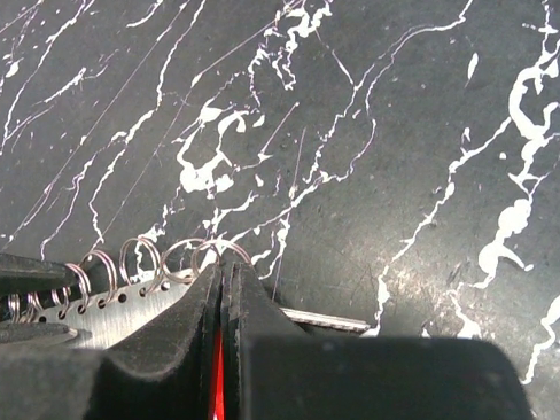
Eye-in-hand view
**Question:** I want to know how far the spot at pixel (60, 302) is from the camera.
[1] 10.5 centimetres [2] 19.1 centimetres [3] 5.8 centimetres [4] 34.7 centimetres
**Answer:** 2

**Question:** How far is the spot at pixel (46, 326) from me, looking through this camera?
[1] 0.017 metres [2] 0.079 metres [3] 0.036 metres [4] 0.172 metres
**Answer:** 4

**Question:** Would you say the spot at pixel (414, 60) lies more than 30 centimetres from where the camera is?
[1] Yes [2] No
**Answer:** 2

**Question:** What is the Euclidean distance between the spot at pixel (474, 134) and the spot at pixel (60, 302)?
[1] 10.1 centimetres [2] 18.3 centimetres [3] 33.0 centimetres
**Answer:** 2

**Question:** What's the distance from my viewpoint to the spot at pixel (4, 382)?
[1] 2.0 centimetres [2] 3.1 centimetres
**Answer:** 2

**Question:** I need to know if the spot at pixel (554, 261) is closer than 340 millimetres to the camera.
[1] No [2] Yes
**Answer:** 2

